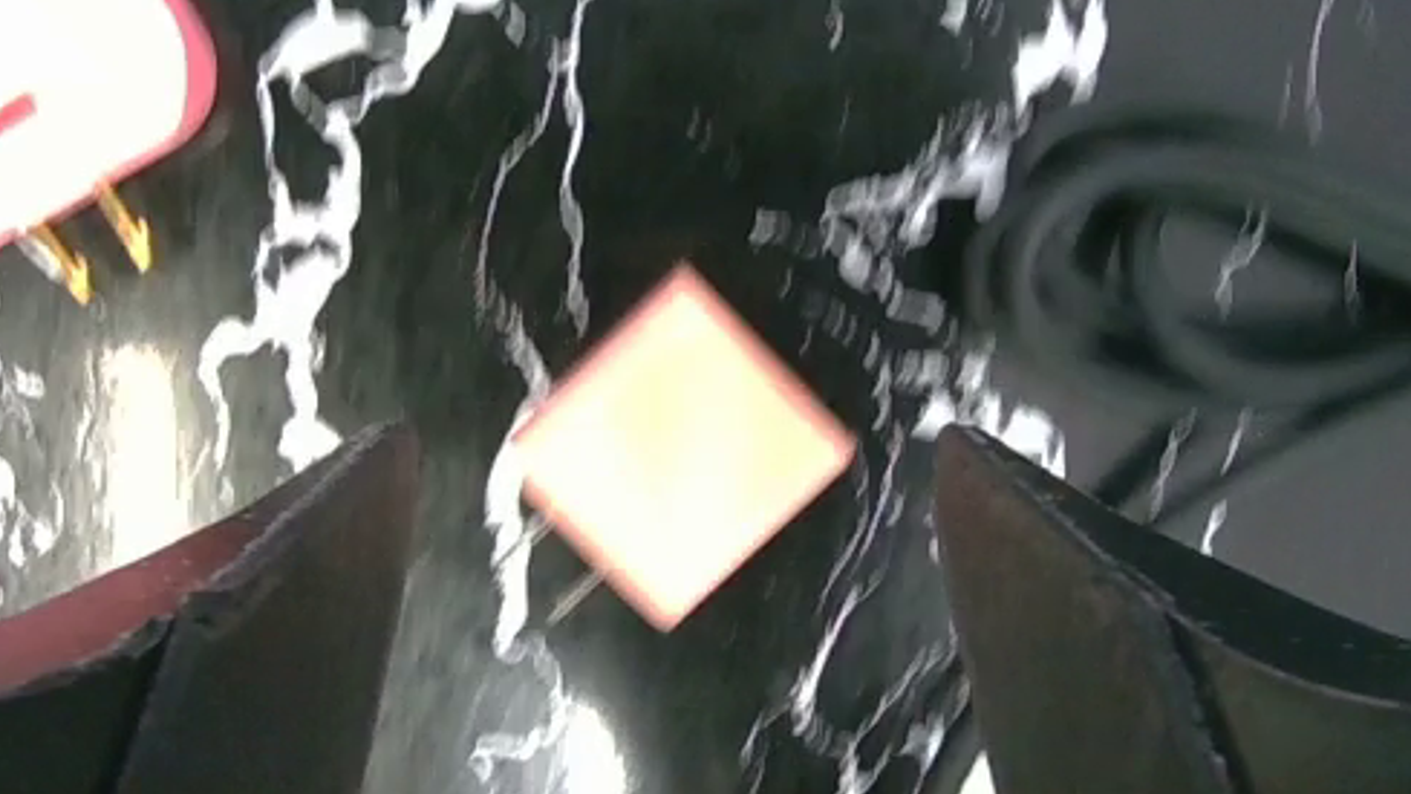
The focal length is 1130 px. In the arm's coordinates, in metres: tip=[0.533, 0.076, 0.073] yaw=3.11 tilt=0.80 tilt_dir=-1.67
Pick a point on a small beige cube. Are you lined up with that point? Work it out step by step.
Small beige cube: at (676, 451)
Spot straight below the gripper: (657, 408)
Gap right in the picture ≈ 0.003 m
Gap up in the picture ≈ -0.007 m
Picture right, in the arm's axes = (cos(yaw), sin(yaw)) = (cos(3.11), sin(3.11)) = (-1.000, 0.032)
Picture up, in the arm's axes = (-sin(yaw), cos(yaw)) = (-0.032, -1.000)
Move = gap right × picture right + gap up × picture up = 0.003 × (-1.000, 0.032) + (-0.007) × (-0.032, -1.000) = (-0.003, 0.007) m
Target = tip + move = (0.533, 0.076) + (-0.003, 0.007) = (0.530, 0.083) m
Distance to move = √((-0.003)² + 0.007²) = 0.008 m
Lined up (within 0.02 m)? 0.008 < 0.02, so yes
